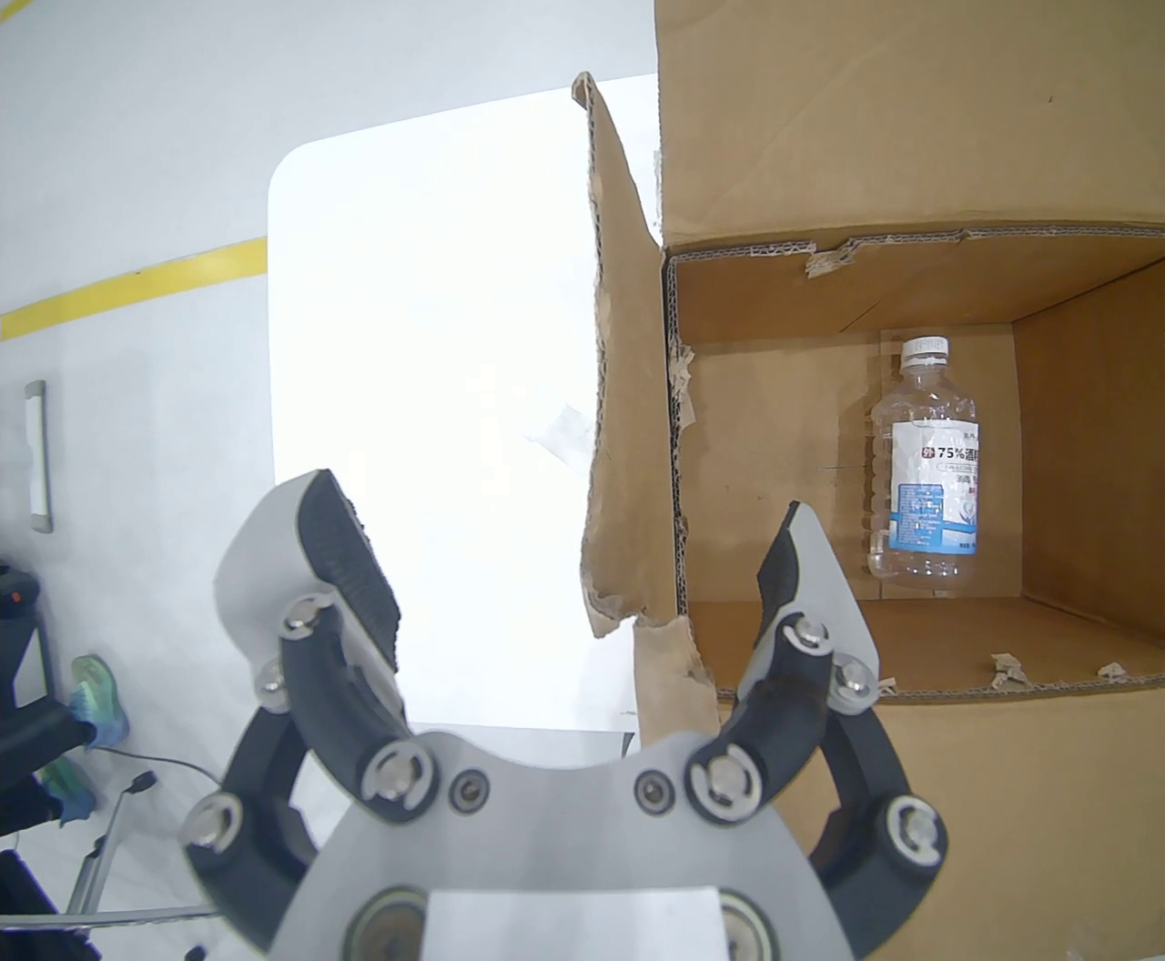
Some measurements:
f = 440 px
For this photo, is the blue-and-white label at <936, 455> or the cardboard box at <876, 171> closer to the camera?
The cardboard box
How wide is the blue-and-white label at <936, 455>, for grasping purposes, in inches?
2.2 in
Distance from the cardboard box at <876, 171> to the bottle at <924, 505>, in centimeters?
21.5 cm
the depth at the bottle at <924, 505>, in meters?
0.292 m
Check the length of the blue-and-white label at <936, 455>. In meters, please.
0.091 m
